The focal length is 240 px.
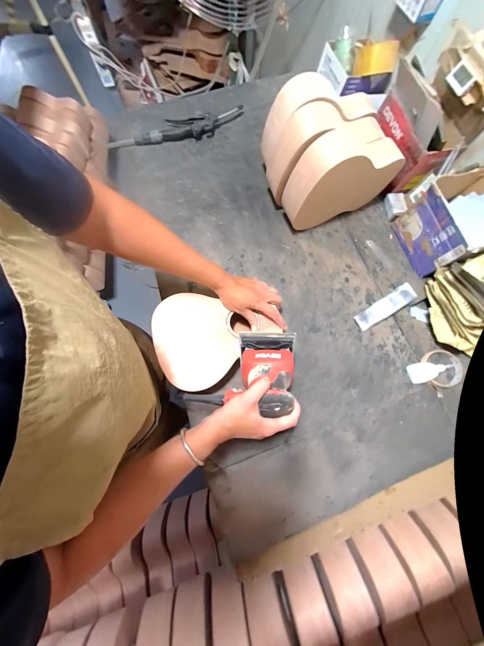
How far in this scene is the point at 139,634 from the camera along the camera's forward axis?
0.50 meters

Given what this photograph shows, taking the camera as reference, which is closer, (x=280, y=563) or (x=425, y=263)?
(x=280, y=563)

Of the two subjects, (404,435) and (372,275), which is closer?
(404,435)

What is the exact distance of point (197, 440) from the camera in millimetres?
348

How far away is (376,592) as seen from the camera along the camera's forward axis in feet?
1.47

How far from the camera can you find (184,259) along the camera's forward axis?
426 millimetres

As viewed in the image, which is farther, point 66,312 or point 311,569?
point 311,569

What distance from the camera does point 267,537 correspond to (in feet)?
1.48

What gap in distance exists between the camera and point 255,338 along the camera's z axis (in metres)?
0.45

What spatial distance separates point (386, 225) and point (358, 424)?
1.717ft

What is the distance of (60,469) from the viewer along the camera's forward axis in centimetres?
17.1

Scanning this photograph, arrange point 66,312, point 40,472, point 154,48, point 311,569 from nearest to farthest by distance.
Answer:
1. point 40,472
2. point 66,312
3. point 311,569
4. point 154,48

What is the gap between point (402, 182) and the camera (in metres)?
0.61

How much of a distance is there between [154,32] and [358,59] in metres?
1.57

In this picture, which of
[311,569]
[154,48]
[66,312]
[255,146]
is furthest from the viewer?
[154,48]

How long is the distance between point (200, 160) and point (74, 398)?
0.72 m

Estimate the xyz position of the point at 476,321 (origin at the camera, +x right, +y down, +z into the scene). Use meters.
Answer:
(0.504, -0.003, 0.508)

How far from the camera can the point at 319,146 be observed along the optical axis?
46.0 centimetres

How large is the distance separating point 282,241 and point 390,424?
505mm

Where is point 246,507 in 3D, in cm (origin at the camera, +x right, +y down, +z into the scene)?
(0.9, 36.6, 47.0)

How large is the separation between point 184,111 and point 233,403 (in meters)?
0.83

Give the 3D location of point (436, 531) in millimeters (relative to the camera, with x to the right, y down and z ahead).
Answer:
(414, 443, 503)

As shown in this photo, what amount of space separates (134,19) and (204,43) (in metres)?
0.48
